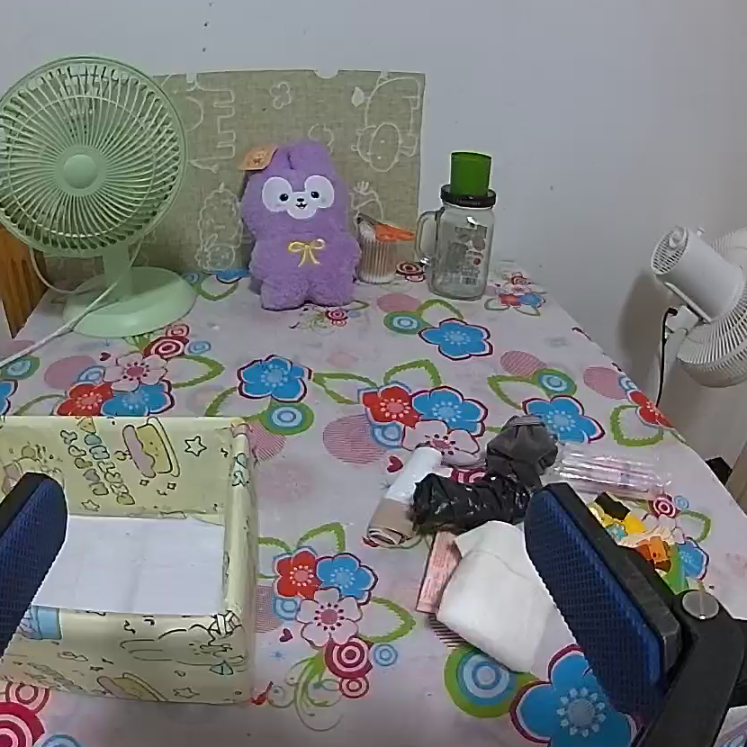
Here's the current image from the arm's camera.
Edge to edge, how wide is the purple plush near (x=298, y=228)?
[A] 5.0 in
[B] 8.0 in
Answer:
A
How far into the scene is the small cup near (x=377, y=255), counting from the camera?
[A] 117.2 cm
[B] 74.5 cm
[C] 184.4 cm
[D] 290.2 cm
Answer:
B
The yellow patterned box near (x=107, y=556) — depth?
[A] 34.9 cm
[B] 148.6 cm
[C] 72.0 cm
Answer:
A
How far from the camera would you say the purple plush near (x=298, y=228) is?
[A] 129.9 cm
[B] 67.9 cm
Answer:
B
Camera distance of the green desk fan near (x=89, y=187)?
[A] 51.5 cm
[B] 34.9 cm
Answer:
A
